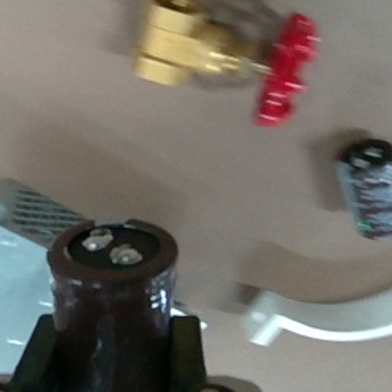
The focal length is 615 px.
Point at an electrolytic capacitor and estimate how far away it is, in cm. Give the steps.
Location: (114, 356)
Edge pixels: (60, 357), (169, 357)
Size in pixels = 169 - 60 = 109 px
Actual size ≈ 2.5 cm
Depth = focal length × actual size / size in pixels = 615 × 2.5 / 109 = 14.1 cm
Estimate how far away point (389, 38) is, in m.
0.295
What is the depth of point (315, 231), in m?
0.356
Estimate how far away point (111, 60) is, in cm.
28.8
